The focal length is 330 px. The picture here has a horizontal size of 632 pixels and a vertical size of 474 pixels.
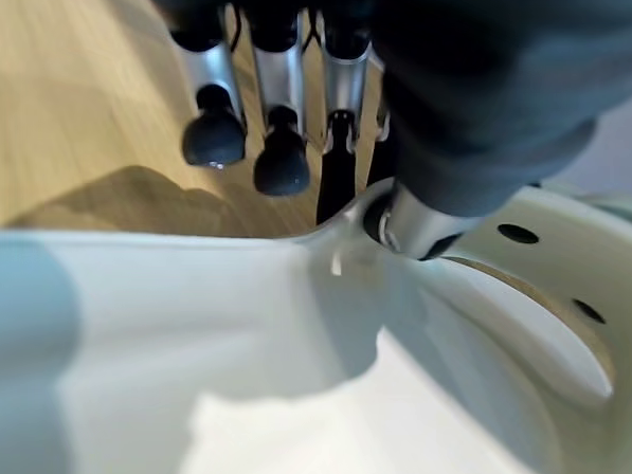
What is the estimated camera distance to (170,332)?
0.376ft

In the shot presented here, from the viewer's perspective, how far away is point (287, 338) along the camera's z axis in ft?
0.438

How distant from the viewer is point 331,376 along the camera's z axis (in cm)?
13.2

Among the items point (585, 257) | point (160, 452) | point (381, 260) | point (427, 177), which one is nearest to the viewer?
point (427, 177)

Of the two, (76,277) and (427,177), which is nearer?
(427,177)

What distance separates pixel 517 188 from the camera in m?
0.071

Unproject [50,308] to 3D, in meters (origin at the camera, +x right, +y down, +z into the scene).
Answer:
(-0.082, 0.022, 0.104)

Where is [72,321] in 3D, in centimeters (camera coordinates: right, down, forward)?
(-7.6, 2.6, 10.5)

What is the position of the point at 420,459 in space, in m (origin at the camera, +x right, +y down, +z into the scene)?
(0.040, 0.086, 0.123)

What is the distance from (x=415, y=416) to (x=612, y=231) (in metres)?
0.098

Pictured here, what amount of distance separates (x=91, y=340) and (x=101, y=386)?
1.5cm

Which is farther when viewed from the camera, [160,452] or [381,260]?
[381,260]

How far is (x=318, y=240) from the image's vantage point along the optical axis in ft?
0.500

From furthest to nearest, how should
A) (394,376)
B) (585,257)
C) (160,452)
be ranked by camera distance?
(394,376) → (585,257) → (160,452)

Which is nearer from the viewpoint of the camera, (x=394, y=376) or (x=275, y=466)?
(x=275, y=466)

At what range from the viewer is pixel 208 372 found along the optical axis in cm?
11.3

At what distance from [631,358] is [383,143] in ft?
0.429

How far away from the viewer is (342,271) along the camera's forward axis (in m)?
0.160

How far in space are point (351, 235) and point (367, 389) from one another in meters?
0.066

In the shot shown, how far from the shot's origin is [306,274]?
0.151 metres

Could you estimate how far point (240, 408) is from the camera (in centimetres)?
11.0

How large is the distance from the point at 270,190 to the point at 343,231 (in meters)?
0.036

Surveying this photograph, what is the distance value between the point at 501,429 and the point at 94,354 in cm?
16.6
